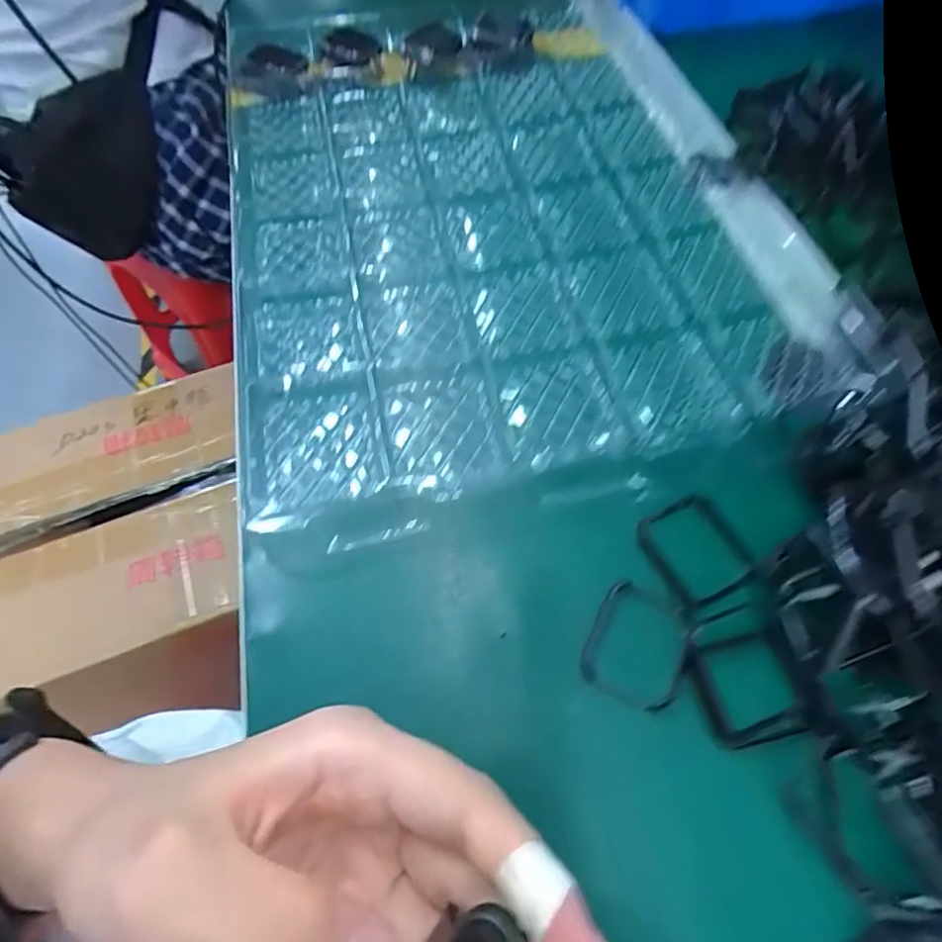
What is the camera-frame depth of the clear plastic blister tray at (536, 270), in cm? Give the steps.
Edges: (237, 295), (836, 295)
Actual size across the view: about 35.4 cm
Size in the image = 836 - 237 = 599 px
Focal length: about 570 px
Distance = focal length * actual size / size in the image = 570 * 35.4 / 599 = 33.7 cm
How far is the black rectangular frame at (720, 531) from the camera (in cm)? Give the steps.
Edges: (665, 507), (727, 596)
Actual size across the view: about 4.7 cm
Size in the image = sqrt((727 - 665)^2 + (596 - 507)^2) = 108 px
Distance = focal length * actual size / size in the image = 570 * 4.7 / 108 = 24.8 cm
